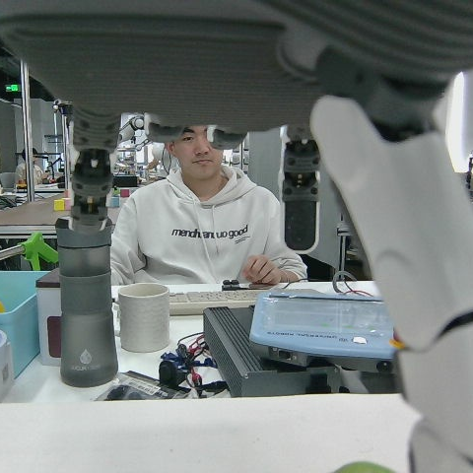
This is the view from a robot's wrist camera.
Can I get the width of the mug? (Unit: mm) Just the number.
81
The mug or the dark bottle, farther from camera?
mug
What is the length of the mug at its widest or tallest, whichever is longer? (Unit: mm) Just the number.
119
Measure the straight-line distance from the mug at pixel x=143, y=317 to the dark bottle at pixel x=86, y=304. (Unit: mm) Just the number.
135
